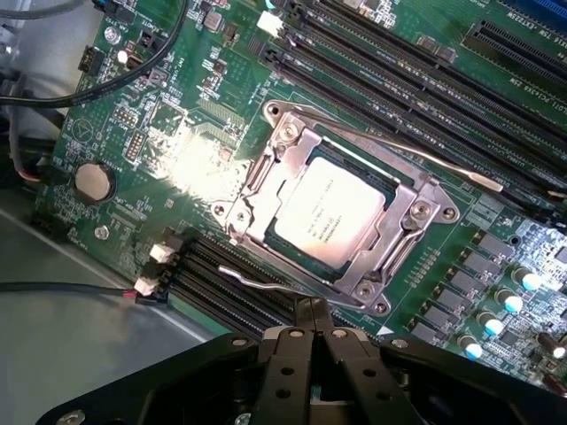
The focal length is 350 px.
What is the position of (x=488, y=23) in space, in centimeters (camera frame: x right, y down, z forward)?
(8.0, -7.5, 13.4)

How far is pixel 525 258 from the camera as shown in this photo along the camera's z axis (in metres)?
0.158

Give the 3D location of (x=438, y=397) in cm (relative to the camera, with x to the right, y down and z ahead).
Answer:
(4.1, 4.8, 9.2)

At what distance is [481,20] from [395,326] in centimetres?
13.9

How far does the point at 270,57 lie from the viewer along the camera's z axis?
14.6cm

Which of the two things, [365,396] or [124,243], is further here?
[124,243]

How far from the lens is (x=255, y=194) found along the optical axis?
6.58 inches

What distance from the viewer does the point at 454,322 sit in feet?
0.551

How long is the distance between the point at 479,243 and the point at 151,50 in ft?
0.567

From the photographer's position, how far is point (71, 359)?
0.194m

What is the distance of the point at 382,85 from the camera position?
152mm

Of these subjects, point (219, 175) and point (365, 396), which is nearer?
point (365, 396)

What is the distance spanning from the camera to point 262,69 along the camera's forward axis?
0.161 metres

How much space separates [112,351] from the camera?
0.619 feet

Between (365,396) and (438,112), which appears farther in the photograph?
(438,112)

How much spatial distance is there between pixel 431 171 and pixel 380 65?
0.170 ft

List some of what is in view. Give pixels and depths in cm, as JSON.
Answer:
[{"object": "metal-framed socket", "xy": [402, 222], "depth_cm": 16.0}]

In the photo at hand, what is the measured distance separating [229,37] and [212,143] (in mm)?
49
